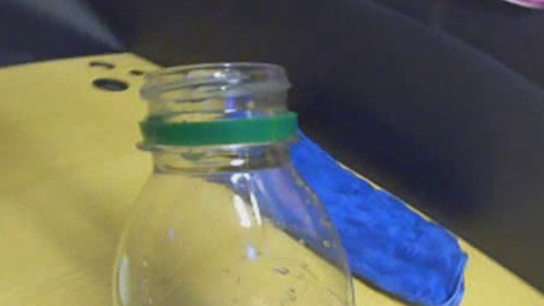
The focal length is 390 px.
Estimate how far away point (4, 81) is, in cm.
38.5
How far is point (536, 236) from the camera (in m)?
0.328
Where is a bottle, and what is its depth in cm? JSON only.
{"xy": [232, 288], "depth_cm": 8.9}
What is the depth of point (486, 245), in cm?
38.5
